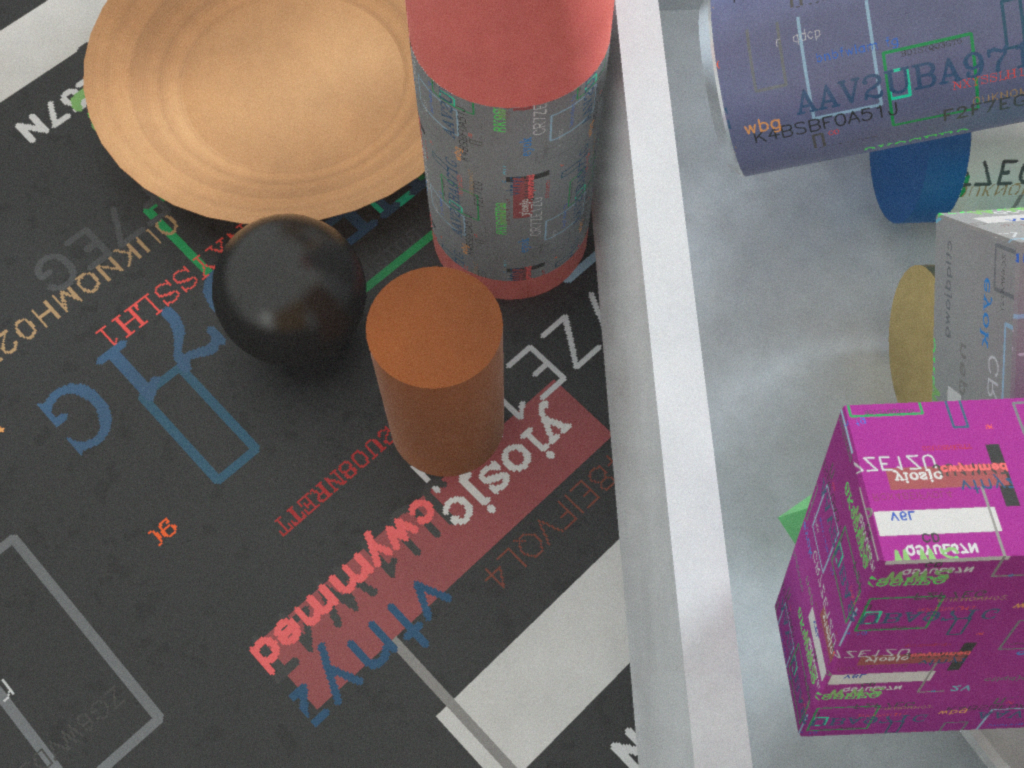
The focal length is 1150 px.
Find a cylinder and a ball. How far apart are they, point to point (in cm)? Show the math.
Cylinder: at (439, 368), depth ≈ 35.7 cm
Ball: at (289, 289), depth ≈ 40.0 cm
Offset across the image ≈ 6.2 cm
Depth offset = 40.0 - 35.7 = 4.3 cm
Straight-line distance = √(offset across the image² + depth offset²) = √(6.2² + 4.3²) = 7.5 cm
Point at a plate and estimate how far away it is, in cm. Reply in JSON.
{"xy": [257, 102], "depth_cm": 49.4}
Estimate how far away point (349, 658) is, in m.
0.400
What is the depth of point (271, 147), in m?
0.484
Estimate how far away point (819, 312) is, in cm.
45.3
